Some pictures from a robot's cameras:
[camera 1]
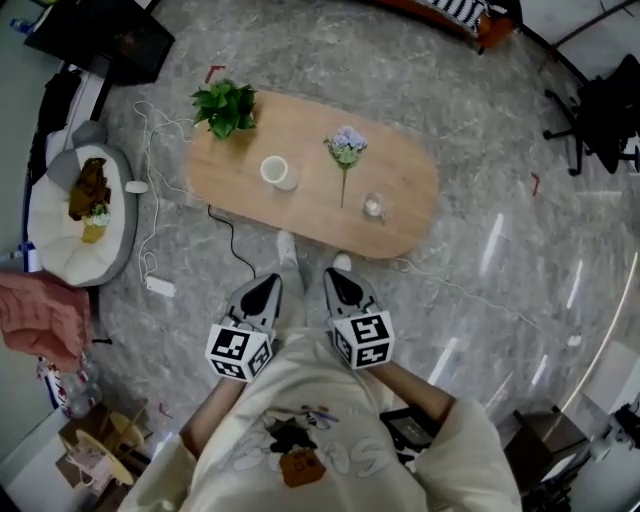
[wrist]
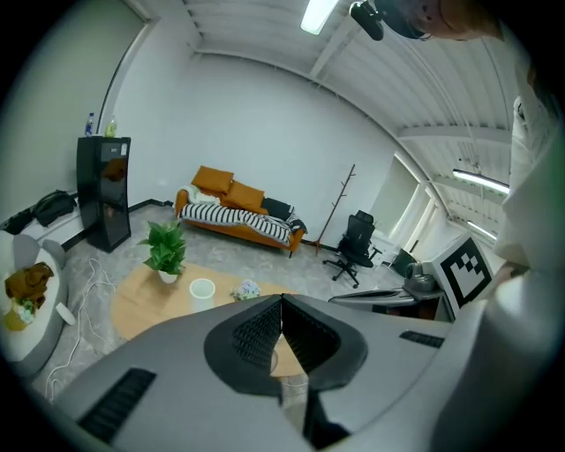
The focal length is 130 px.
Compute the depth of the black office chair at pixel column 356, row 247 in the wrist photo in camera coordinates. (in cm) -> 199
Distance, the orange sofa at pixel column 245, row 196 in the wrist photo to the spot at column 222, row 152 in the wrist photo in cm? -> 79
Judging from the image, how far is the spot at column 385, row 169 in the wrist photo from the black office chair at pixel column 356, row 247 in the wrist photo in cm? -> 179
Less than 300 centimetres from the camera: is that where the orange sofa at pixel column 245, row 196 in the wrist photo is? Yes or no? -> yes
